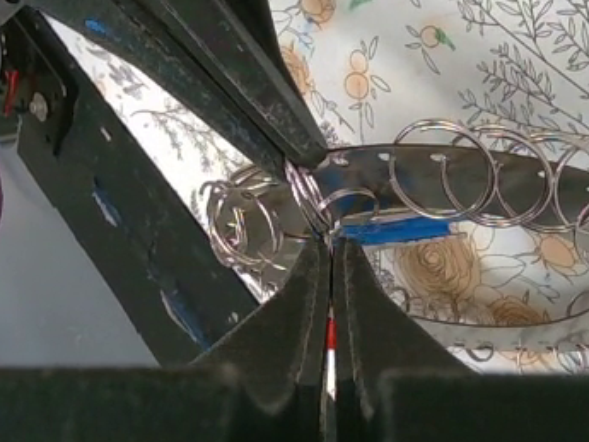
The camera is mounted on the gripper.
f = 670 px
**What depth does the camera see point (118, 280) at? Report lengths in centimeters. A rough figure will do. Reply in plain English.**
Point (118, 280) lies at roughly 47 cm from the camera.

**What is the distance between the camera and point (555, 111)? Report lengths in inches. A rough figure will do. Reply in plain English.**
From where the picture was taken, point (555, 111) is about 8 in away.

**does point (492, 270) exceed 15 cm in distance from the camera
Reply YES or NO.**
YES

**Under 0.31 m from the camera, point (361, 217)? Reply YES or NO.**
YES

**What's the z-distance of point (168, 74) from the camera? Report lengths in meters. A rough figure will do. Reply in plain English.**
The z-distance from the camera to point (168, 74) is 0.13 m.

